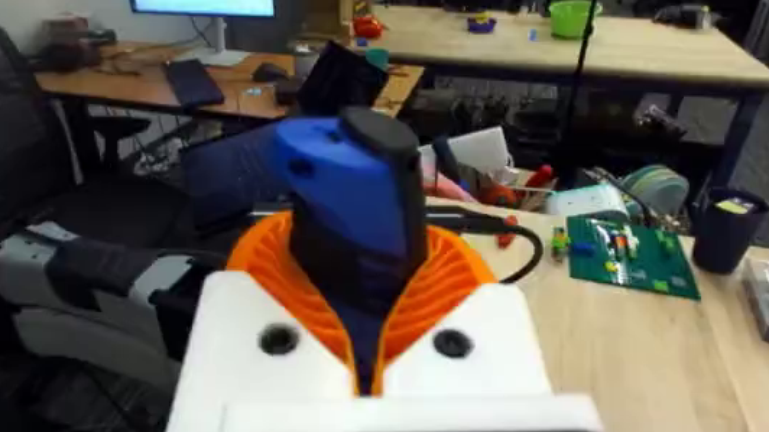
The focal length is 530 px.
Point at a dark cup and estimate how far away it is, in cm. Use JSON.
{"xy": [727, 230], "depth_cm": 70.4}
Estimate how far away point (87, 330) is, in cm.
45.7
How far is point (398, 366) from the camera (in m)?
0.132
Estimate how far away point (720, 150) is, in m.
1.988
